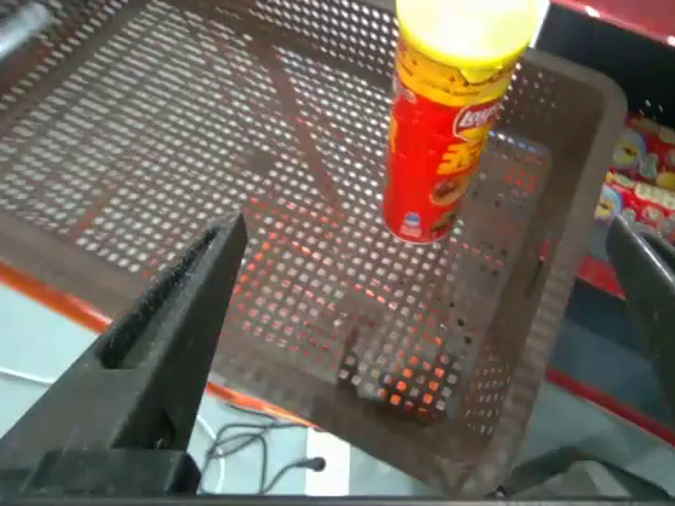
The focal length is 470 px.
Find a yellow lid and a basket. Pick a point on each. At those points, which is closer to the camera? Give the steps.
Yellow lid: pixel (469, 30), depth ≈ 21.3 cm
Basket: pixel (182, 108), depth ≈ 44.5 cm
Depths: 21.3 < 44.5
Closer to the camera: yellow lid
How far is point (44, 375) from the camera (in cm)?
114.7
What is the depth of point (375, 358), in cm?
35.5
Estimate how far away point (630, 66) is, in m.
0.63
